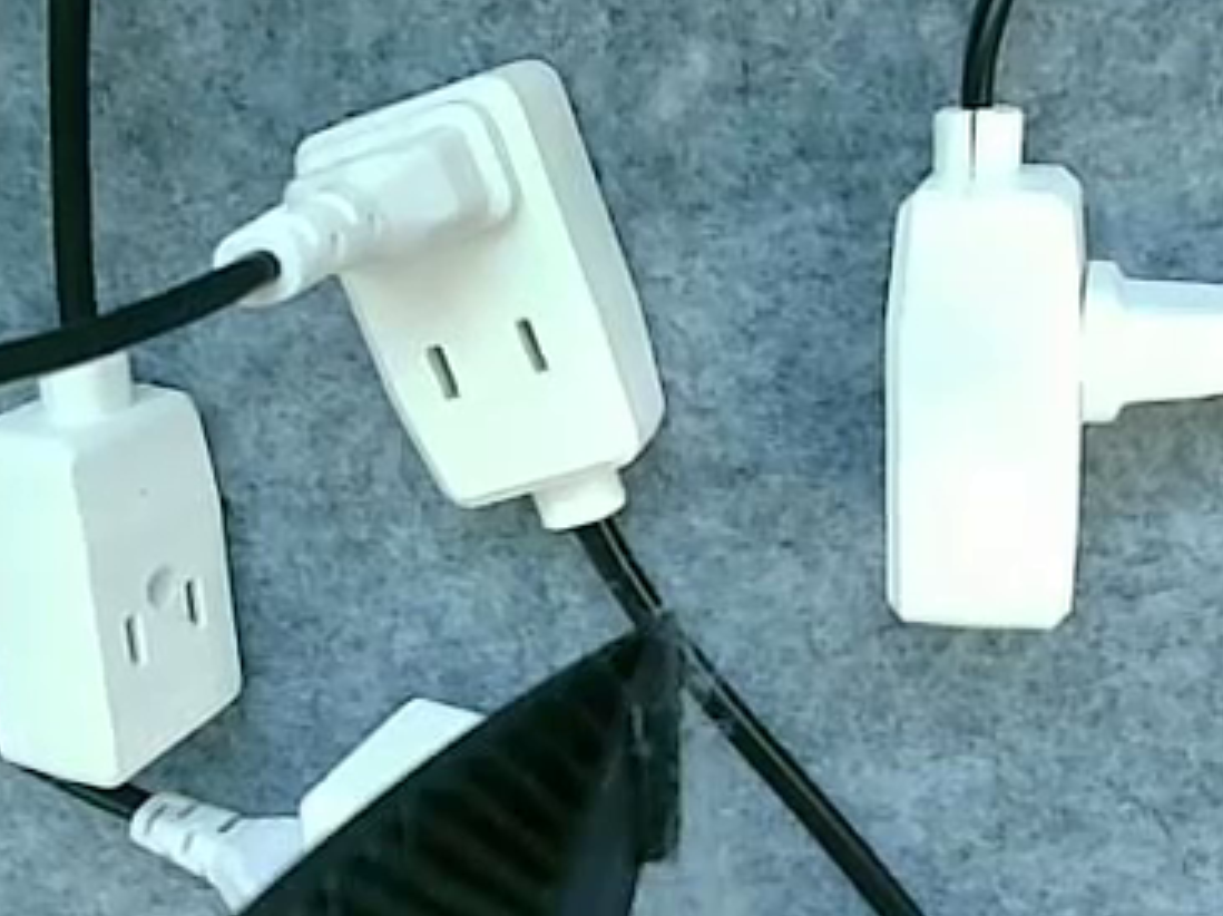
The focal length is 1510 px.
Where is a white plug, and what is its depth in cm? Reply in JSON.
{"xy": [456, 212], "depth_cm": 15.7}
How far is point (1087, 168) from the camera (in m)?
0.177
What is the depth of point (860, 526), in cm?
19.6
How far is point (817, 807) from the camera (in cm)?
20.9
